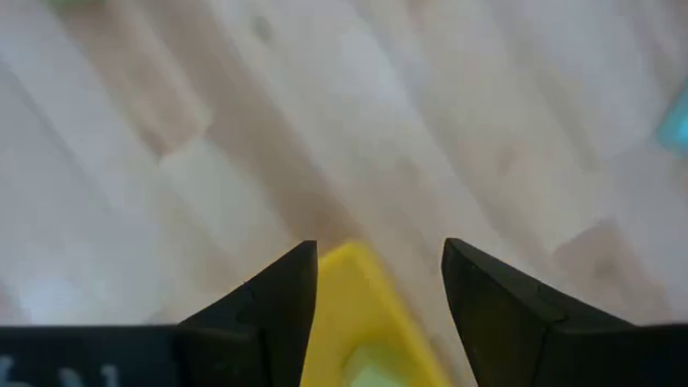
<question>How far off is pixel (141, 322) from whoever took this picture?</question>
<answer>Around 9.3 in</answer>
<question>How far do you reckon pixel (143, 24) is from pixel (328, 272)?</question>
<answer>Around 7.6 in</answer>
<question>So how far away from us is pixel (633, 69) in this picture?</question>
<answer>Around 8.4 in</answer>
